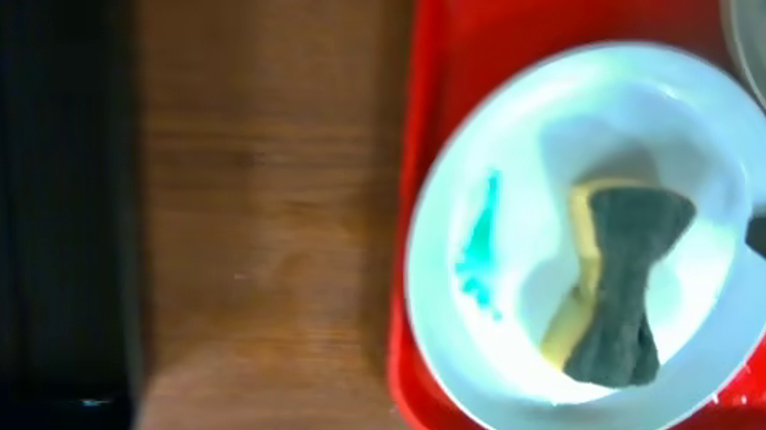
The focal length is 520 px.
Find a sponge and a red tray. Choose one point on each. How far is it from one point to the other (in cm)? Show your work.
Sponge: pixel (630, 215), depth ≈ 21.5 cm
Red tray: pixel (487, 31), depth ≈ 21.5 cm
Gap in the image plane ≈ 9.7 cm
Depth gap = 21.5 − 21.5 = 0.0 cm
Total distance = √(gap in the image plane² + depth gap²) = √(9.7² + 0.0²) = 9.7 cm
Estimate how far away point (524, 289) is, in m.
0.247
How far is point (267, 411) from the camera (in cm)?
24.2
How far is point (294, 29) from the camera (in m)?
0.202
